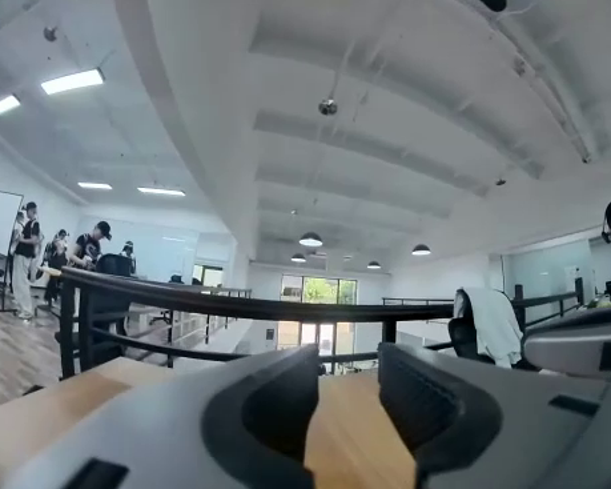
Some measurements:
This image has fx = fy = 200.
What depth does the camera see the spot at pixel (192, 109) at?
1.362 m.

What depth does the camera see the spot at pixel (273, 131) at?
3.070 m.

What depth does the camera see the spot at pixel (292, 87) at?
2.398 m.

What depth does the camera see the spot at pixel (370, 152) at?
3.319 m.

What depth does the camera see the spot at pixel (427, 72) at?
1.707 m.

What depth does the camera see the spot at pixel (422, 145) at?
2.985 m.

